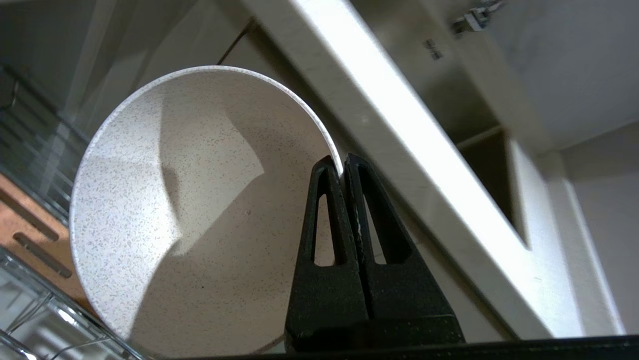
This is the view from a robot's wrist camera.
camera distance: the point at 571,124 less than the point at 251,52? (yes/no) -> No
camera distance: the point at 577,322 less than the point at 184,16? (yes/no) -> No
camera distance: the point at 559,80 less than the point at 456,261? (yes/no) -> No
Tell me the distance from the viewpoint to the point at 458,229. Reply in plain English. -> It's 36.9 cm away.
